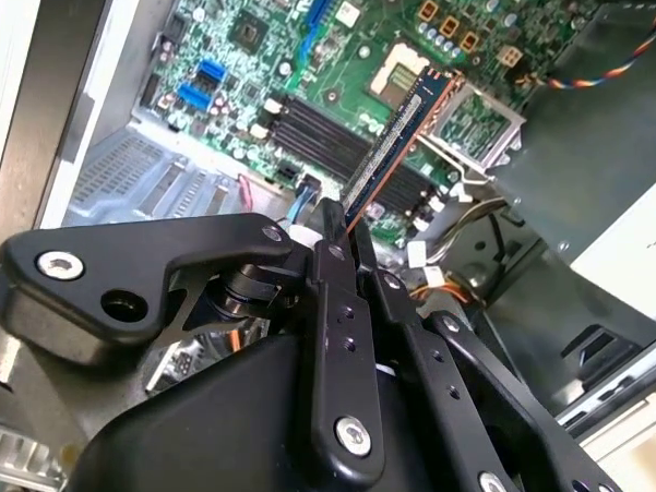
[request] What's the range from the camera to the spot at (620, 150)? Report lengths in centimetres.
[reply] 23.6 centimeters
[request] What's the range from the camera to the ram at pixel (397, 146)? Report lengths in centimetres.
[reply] 13.8 centimeters
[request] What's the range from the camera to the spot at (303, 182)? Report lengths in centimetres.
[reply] 33.8 centimeters
